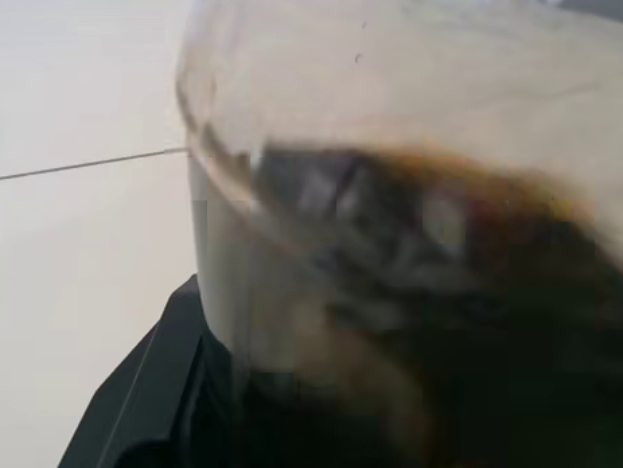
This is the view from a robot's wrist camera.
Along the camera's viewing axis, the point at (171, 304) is 7 centimetres out.
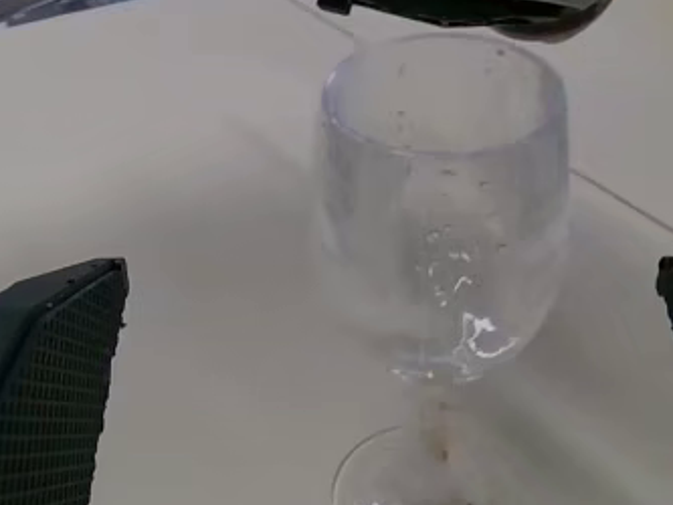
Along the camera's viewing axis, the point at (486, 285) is 20 centimetres out.
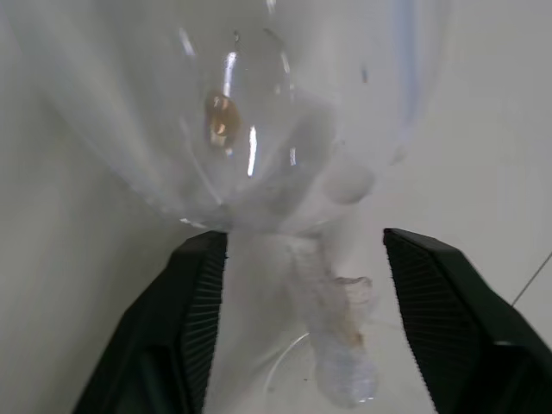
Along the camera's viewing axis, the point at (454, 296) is 7 centimetres out.
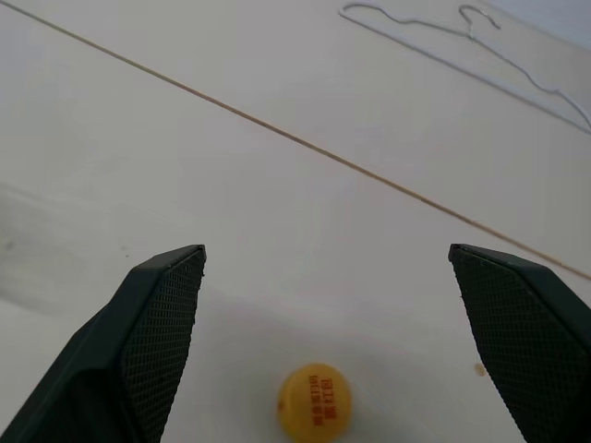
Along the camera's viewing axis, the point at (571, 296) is 7 centimetres out.
